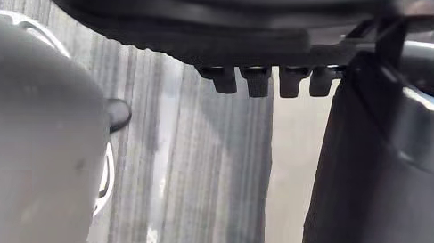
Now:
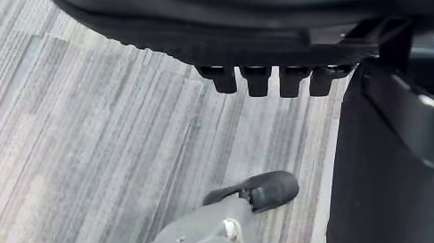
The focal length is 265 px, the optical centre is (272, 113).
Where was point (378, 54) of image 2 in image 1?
on the gripper
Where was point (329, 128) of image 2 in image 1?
hidden
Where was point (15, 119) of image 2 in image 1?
out of view
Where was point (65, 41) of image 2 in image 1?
out of view
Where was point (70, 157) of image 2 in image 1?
out of view
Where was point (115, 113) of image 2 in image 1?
out of view
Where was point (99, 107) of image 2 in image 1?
out of view
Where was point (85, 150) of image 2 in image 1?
out of view
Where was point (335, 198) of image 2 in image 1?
on the gripper
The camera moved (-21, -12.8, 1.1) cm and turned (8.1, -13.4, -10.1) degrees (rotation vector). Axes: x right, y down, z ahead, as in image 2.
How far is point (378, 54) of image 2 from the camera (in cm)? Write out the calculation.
Match in image 1: it moves with the camera, so can't triangulate
Estimated depth ≈ 6.4 cm
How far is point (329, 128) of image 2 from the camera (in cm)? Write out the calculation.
Match in image 1: hidden, so can't triangulate
Estimated depth ≈ 58.9 cm
